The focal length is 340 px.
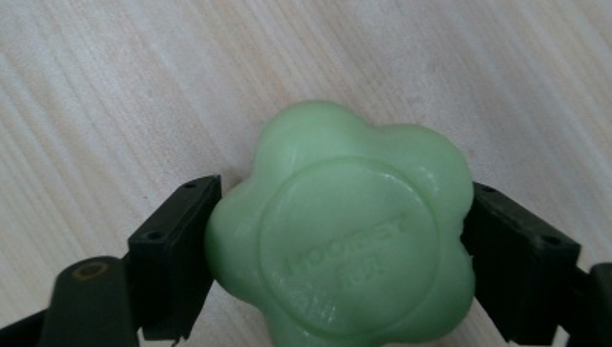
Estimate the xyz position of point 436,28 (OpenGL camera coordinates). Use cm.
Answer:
(3.9, 4.4, -10.2)

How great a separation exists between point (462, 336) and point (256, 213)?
3.58 inches

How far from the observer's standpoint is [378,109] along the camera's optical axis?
0.343 feet

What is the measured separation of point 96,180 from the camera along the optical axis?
0.106m

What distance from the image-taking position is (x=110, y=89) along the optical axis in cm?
10.3

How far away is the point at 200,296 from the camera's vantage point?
0.078m

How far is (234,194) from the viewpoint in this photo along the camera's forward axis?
0.068 m

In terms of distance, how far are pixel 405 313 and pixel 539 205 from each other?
6.7 centimetres

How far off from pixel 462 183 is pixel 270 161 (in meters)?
0.037

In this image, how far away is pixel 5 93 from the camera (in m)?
0.103

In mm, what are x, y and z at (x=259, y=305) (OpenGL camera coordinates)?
(-9, -26, -66)

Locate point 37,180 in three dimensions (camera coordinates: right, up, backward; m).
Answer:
(-0.086, -0.002, -0.105)

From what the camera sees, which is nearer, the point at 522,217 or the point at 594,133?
the point at 522,217

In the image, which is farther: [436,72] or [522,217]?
[436,72]

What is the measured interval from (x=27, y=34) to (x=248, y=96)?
71 mm

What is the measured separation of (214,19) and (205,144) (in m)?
0.038

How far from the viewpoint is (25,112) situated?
0.103 m

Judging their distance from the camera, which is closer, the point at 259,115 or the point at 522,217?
the point at 522,217

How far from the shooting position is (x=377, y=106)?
104 millimetres

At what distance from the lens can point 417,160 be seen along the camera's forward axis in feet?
0.223

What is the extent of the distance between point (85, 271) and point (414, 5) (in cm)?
10.9
